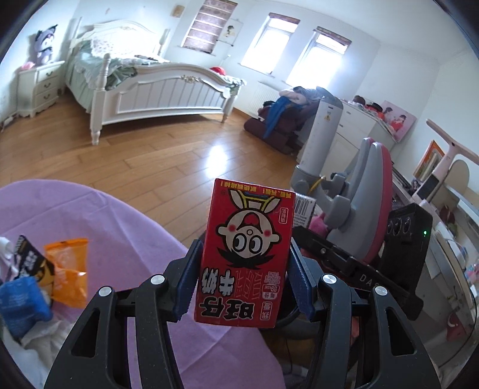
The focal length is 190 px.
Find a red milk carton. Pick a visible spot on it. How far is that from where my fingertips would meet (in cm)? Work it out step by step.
Where the fingertips would meet: at (240, 248), depth ≈ 13.1 cm
Red milk carton: at (250, 220), depth ≈ 10.4 cm
Ahead = object depth − fingertip depth = 10.4 − 13.1 = -2.7 cm
Right of the fingertips ≈ 0.6 cm
Down from the fingertips ≈ -2.3 cm
Total distance = √(ahead² + right² + down²) = √((-2.7)² + 0.6² + (-2.3)²) = 3.6 cm
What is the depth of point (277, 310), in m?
0.10
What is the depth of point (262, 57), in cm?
274.1
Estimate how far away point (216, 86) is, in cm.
186.7
